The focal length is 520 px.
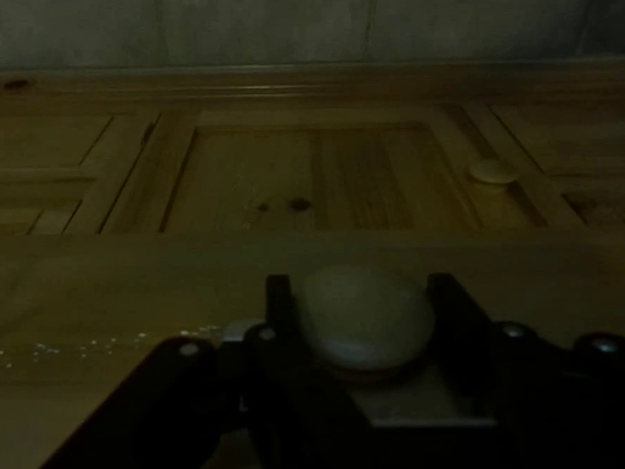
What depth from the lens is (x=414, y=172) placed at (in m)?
0.536

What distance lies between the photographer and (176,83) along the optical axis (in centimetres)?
72.4

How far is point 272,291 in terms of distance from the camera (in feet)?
0.504

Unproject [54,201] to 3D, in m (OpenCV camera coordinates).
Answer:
(-0.248, -0.031, 0.481)

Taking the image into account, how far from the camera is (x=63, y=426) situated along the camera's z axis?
5.91 inches

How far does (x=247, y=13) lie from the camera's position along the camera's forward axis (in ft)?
2.394

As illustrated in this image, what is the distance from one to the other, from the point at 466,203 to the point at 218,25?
459 millimetres

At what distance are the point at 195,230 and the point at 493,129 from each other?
372 mm

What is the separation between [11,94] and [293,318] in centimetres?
72.8

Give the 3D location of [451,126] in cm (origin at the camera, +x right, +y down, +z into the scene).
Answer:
(16.2, -12.6, 62.8)

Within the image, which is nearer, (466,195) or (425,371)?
(425,371)

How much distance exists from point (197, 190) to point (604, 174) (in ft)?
1.299

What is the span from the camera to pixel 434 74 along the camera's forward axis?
74.9 cm

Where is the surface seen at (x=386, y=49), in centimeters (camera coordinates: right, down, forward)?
(10.6, -26.9, 77.1)

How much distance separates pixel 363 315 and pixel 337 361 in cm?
1.6

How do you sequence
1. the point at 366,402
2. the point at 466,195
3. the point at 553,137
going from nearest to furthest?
the point at 366,402
the point at 466,195
the point at 553,137

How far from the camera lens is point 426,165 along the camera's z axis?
0.550 metres

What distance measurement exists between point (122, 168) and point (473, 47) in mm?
535

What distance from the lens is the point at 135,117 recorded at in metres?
0.651

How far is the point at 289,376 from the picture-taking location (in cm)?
10.0

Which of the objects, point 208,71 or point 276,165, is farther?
point 208,71

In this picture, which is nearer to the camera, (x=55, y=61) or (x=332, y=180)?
(x=332, y=180)

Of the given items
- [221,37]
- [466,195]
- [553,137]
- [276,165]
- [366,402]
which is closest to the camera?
[366,402]
